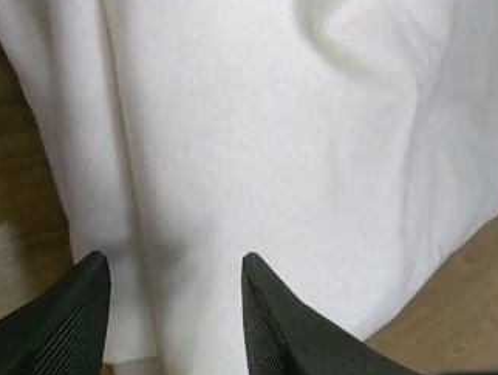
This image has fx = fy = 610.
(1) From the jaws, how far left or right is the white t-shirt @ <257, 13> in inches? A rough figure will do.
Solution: Should be 1 inch to the right.
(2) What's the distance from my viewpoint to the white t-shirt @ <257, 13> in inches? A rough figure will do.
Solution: I'd estimate 7 inches.
